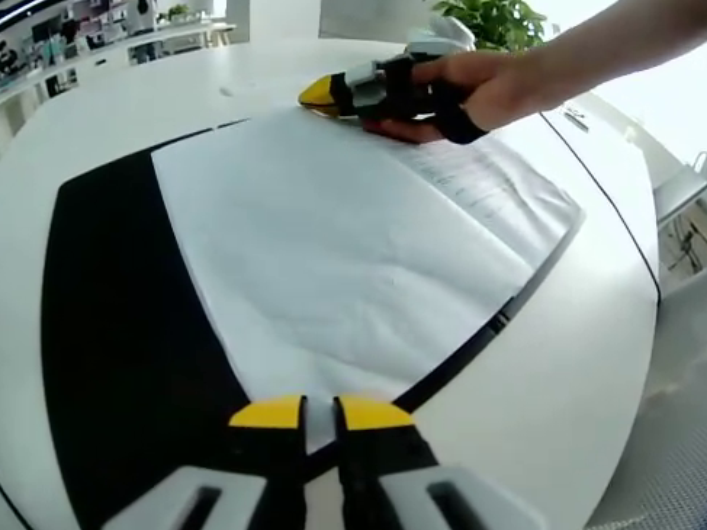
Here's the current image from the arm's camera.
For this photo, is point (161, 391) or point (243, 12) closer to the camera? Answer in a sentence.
That's point (161, 391).
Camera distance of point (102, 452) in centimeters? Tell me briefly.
8.3 centimeters or so.
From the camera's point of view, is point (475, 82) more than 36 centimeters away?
no
